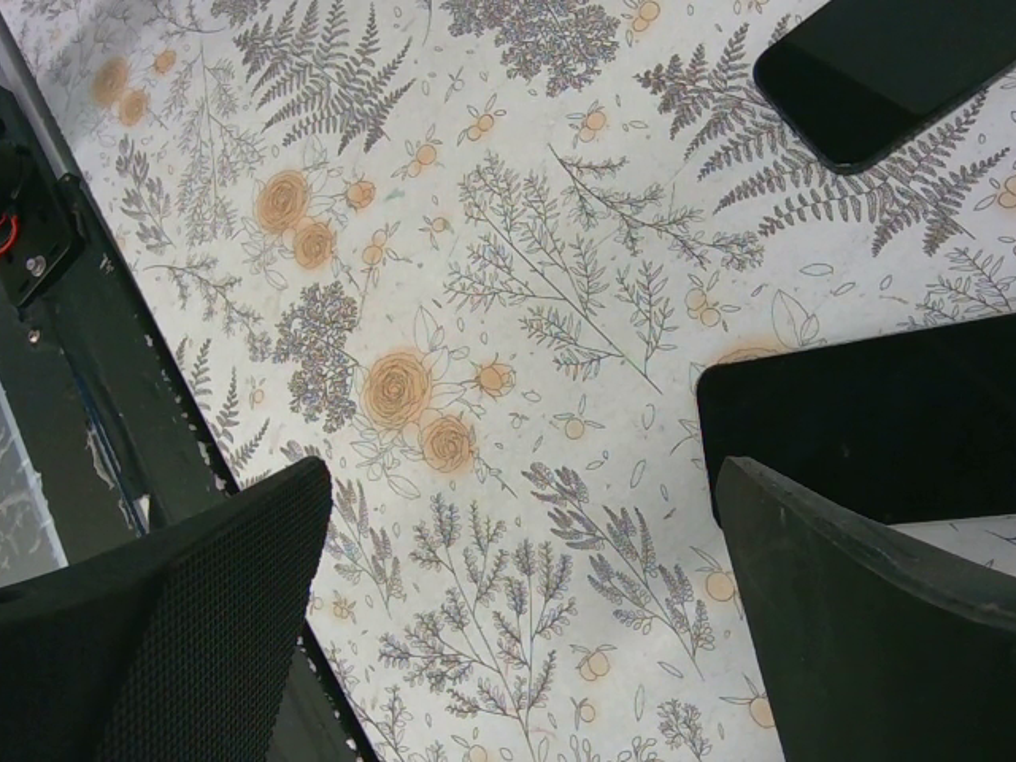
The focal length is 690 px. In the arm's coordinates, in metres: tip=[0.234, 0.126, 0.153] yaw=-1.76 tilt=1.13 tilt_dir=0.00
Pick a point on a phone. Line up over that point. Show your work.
Phone: at (973, 419)
Going straight down, the gripper lands at: (669, 506)
Offset right in the picture ≈ 0.111 m
Offset up in the picture ≈ 0.026 m
Picture right, in the arm's axes = (cos(yaw), sin(yaw)) = (cos(-1.76), sin(-1.76)) = (-0.188, -0.982)
Picture up, in the arm's axes = (-sin(yaw), cos(yaw)) = (0.982, -0.188)
Move = offset right * picture right + offset up * picture up = 0.111 * (-0.188, -0.982) + 0.026 * (0.982, -0.188) = (0.005, -0.114) m
Goal = tip + move = (0.234, 0.126) + (0.005, -0.114) = (0.239, 0.012) m
Distance to move = sqrt(0.005^2 + (-0.114)^2) = 0.114 m
Already lined up (within 0.02 m)? 0.114 >= 0.02, so no
